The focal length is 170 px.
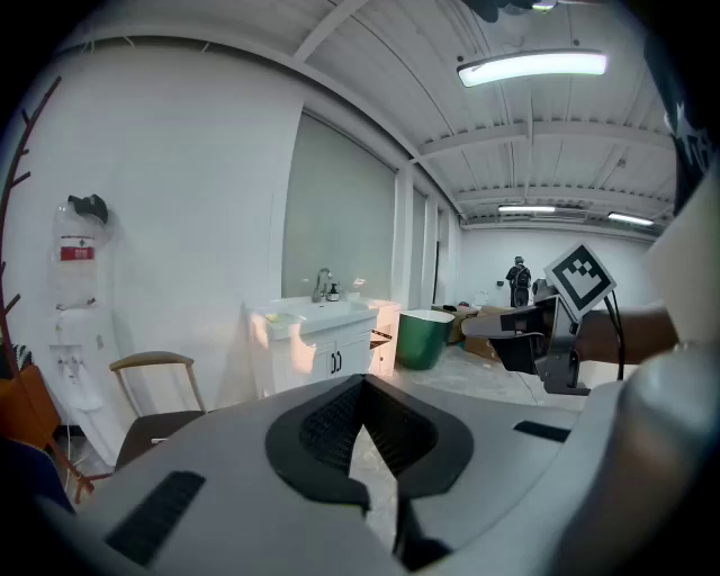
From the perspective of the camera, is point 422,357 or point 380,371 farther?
point 422,357

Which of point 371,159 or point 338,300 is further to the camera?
point 371,159

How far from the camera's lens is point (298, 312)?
107.9 cm

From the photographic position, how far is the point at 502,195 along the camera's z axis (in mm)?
2656

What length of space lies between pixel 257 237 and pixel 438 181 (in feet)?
10.292

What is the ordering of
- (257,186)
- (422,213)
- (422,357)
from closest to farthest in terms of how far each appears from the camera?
(257,186) → (422,357) → (422,213)

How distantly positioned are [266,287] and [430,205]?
10.486 ft

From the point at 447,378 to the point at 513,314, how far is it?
1806 millimetres

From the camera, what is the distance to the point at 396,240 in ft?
7.575

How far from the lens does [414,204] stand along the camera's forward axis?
8.802 ft

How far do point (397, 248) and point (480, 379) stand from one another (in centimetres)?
190.1

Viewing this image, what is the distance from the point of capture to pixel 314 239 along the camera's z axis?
4.688 feet

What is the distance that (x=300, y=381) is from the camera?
2.389 ft

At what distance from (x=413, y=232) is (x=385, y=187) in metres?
0.901

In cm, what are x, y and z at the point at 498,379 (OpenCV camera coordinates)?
(146.2, 97.9, 136.9)

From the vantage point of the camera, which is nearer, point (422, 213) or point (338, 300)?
point (338, 300)

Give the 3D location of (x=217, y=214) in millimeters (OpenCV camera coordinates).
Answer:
(-834, -428, 771)

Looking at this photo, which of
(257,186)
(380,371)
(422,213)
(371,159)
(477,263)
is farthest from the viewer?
(477,263)

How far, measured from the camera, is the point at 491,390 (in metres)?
1.211

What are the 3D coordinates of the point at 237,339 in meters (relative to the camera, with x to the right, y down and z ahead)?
(-0.773, 0.327, 0.909)

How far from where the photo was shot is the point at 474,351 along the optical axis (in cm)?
205.0

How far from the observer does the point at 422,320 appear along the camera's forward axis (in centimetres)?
151.5

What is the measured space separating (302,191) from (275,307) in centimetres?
98.4
